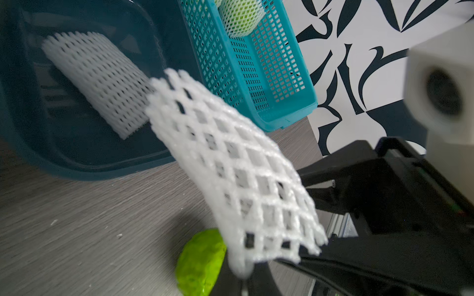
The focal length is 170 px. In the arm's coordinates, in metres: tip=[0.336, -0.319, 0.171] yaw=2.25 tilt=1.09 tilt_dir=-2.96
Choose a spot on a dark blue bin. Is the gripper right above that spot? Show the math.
Dark blue bin: at (58, 133)
Spot straight below the gripper: (155, 229)
Error right in the image: about -0.107 m
Error up in the image: about 0.080 m
Image right, in the arm's axes = (cos(yaw), sin(yaw)) = (cos(2.25), sin(2.25)) = (-0.628, 0.778)
Image up, in the arm's axes = (-sin(yaw), cos(yaw)) = (-0.778, -0.628)
Move = error right * image right + error up * image up = -0.107 * (-0.628, 0.778) + 0.080 * (-0.778, -0.628) = (0.005, -0.133) m
Goal = tip + move = (0.336, -0.319) + (0.005, -0.133) = (0.341, -0.452) m
Distance to move = sqrt(0.005^2 + (-0.133)^2) = 0.133 m
Lined up (within 0.02 m)? 0.133 >= 0.02, so no
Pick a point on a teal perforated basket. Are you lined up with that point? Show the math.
Teal perforated basket: at (254, 71)
Spot straight below the gripper: (155, 229)
Error right in the image: about 0.164 m
Error up in the image: about 0.334 m
Image right, in the arm's axes = (cos(yaw), sin(yaw)) = (cos(2.25), sin(2.25)) = (-0.628, 0.778)
Image up, in the arm's axes = (-sin(yaw), cos(yaw)) = (-0.778, -0.628)
Move = error right * image right + error up * image up = 0.164 * (-0.628, 0.778) + 0.334 * (-0.778, -0.628) = (-0.363, -0.082) m
Goal = tip + move = (0.336, -0.319) + (-0.363, -0.082) = (-0.027, -0.401) m
Distance to move = sqrt((-0.363)^2 + (-0.082)^2) = 0.372 m
Lined up (within 0.02 m)? 0.372 >= 0.02, so no
